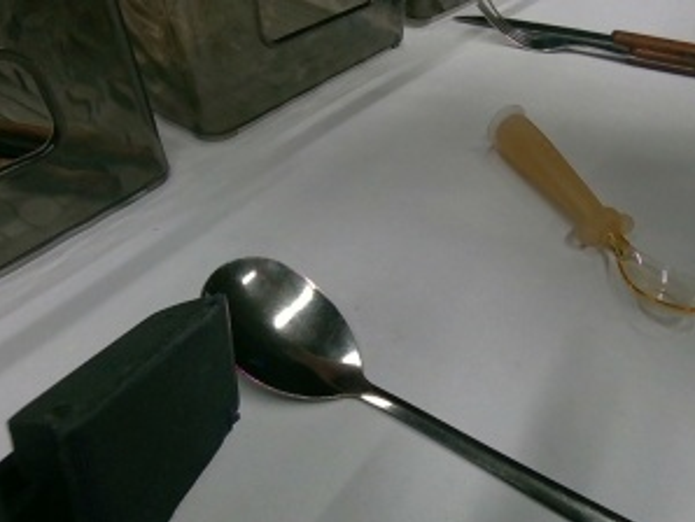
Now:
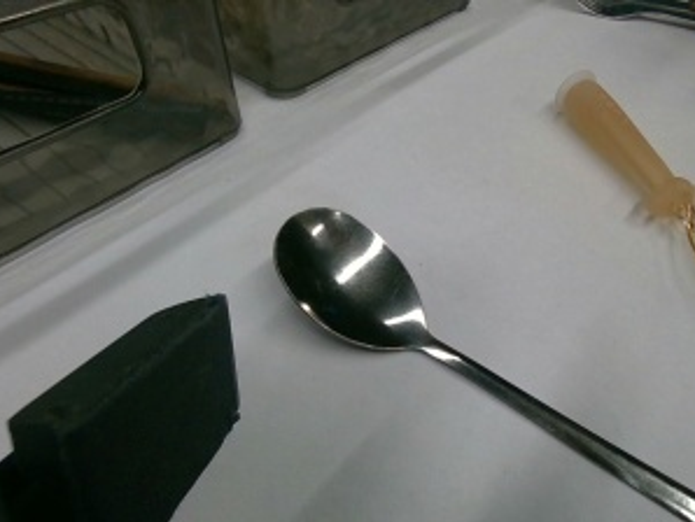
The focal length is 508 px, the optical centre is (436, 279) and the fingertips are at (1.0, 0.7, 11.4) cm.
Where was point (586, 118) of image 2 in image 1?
[518, 151]
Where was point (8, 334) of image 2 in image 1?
out of view
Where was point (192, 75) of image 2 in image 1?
[113, 122]
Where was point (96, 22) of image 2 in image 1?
[11, 69]
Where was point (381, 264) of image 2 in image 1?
[314, 310]
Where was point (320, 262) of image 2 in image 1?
[250, 312]
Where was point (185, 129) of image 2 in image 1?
[108, 178]
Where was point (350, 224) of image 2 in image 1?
[281, 272]
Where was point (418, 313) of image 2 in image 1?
[354, 358]
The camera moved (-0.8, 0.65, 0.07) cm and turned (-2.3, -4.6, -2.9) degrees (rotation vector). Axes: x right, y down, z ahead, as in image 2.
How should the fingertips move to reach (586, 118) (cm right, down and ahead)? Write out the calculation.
In image 1: (518, 151)
Lens distortion: small, but the point shifts too little to triangulate reliably
Depth by eye ≈ 22.1 cm
Right of the camera = (x - centre x) × depth / focal length = (586 - 436) × 22.1 / 508 = 6.5 cm
Down from the camera = (y - centre y) × depth / focal length = (118 - 279) × 22.1 / 508 = -7.0 cm
Offset = (right, down, depth) - fingertips = (6.5, -7.0, 22.1) - (1.0, 0.7, 11.4) = (5.5, -7.7, 10.7) cm
If I closed now, would that point be between the fingertips? no
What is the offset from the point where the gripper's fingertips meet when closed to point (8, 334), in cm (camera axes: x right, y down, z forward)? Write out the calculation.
In image 1: out of view, so can't triangulate
Depth by eye ≈ 14.0 cm
Right of the camera = (x - centre x) × depth / focal length = (8 - 436) × 14.0 / 508 = -11.8 cm
Down from the camera = (y - centre y) × depth / focal length = (334 - 279) × 14.0 / 508 = 1.5 cm
Offset = (right, down, depth) - fingertips = (-11.8, 1.5, 14.0) - (1.0, 0.7, 11.4) = (-12.8, 0.8, 2.6) cm
If I closed now, would that point be between the fingertips? no
